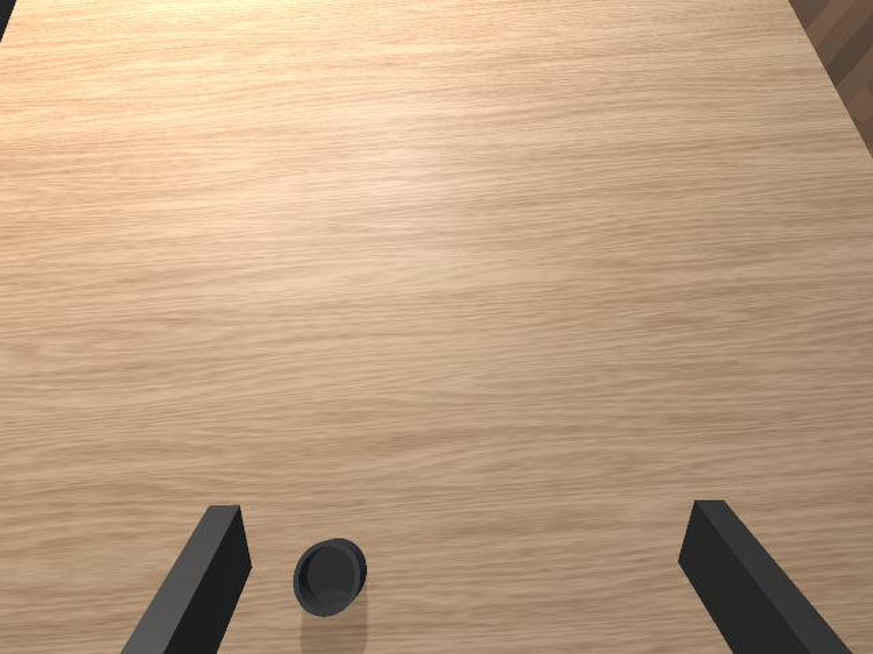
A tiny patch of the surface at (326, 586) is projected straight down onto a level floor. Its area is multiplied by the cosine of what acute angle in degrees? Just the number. 0
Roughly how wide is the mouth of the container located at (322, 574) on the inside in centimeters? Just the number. 2.9
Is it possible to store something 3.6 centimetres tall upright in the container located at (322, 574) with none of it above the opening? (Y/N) N
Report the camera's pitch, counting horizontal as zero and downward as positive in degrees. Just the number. 69
